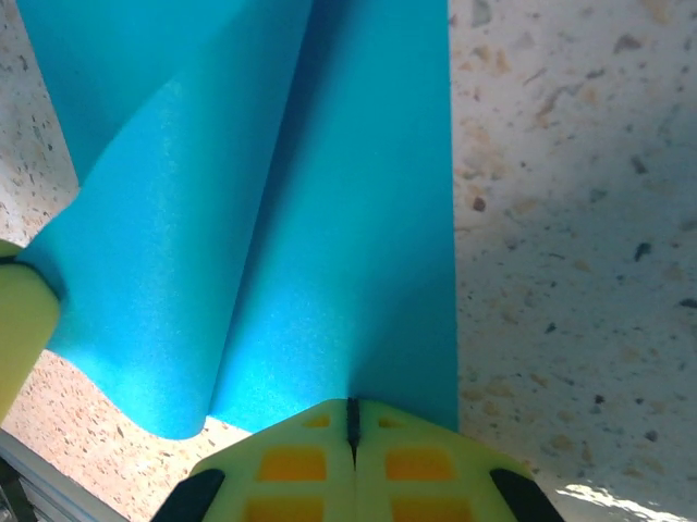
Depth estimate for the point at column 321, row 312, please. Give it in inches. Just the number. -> 3.4
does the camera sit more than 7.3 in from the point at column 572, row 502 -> no
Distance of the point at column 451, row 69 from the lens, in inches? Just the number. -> 2.3
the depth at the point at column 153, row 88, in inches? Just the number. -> 3.6
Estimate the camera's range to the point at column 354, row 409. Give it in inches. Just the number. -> 3.3
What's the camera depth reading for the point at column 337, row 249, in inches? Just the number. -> 3.1
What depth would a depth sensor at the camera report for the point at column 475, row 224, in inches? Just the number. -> 2.6
